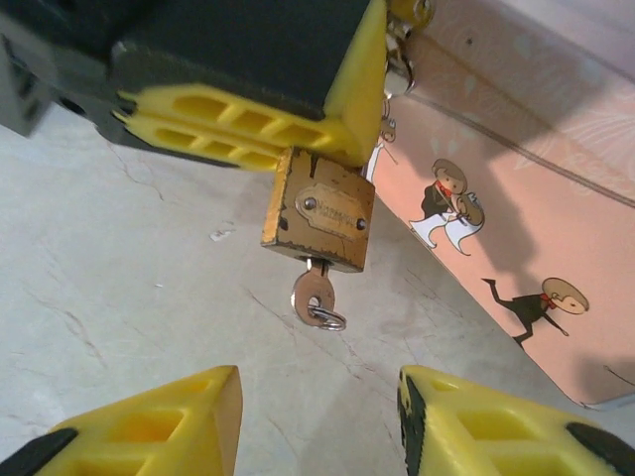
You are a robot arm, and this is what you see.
What width must the gripper clear to close on the tiny brass padlock?
[1] 12.6 cm
[2] 7.4 cm
[3] 4.4 cm
[4] 2.6 cm
-> [4] 2.6 cm
At what distance from the camera does the key at (314, 293) appear?
[1] 6.3 cm
[2] 4.0 cm
[3] 2.6 cm
[4] 10.0 cm
-> [4] 10.0 cm
From where this photo was taken, how far away is the tiny brass padlock?
[1] 30.5 cm
[2] 9.3 cm
[3] 16.8 cm
[4] 5.2 cm
-> [2] 9.3 cm
